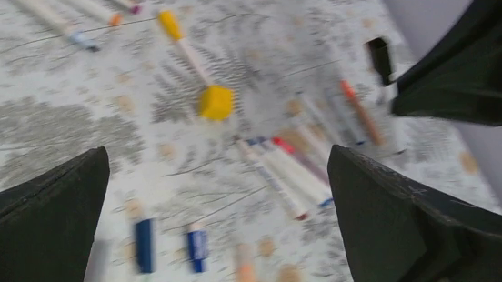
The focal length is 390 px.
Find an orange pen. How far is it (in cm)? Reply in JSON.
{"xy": [376, 136], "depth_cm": 53.0}
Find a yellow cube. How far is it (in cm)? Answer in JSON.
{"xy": [215, 107], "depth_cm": 38.5}
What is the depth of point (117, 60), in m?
0.380
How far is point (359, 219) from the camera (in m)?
0.116
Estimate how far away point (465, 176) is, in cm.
60.8
